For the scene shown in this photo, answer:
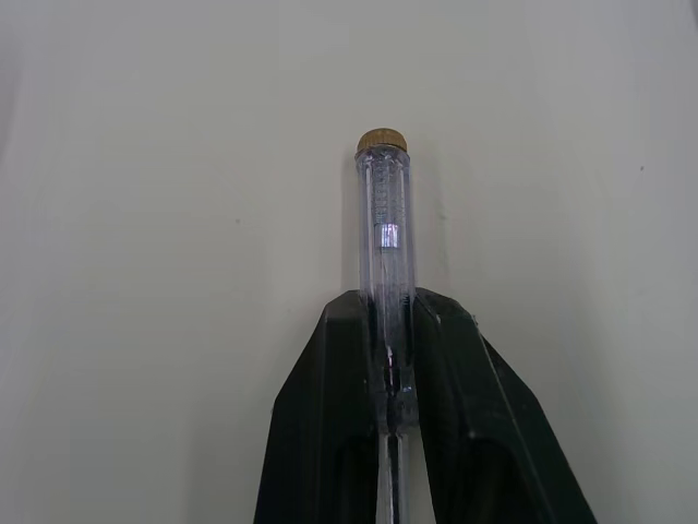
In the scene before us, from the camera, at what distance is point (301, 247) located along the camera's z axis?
0.345 feet

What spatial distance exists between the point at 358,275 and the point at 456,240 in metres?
0.03

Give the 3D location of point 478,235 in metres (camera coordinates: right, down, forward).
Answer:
(0.032, -0.007, 0.106)

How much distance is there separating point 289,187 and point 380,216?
0.03 meters

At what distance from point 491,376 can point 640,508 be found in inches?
2.22

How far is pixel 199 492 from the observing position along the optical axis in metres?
0.09

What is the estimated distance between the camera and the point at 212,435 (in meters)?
0.09

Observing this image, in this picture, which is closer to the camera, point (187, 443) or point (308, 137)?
point (187, 443)

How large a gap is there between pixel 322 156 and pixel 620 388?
9.0cm

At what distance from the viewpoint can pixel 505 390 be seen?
0.212ft

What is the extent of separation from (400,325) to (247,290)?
0.123 feet

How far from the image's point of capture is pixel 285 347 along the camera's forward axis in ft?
0.32

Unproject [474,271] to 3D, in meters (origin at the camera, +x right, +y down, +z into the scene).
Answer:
(0.030, 0.002, 0.103)

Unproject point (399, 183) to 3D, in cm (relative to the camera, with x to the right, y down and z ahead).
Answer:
(1.2, -1.9, 10.2)

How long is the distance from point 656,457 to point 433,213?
7.2 centimetres

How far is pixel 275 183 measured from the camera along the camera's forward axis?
0.361 ft

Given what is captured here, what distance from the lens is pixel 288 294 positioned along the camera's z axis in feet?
0.34

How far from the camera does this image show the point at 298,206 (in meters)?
0.11

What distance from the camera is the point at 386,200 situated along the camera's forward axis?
0.329ft

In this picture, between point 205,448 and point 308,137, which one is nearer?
point 205,448
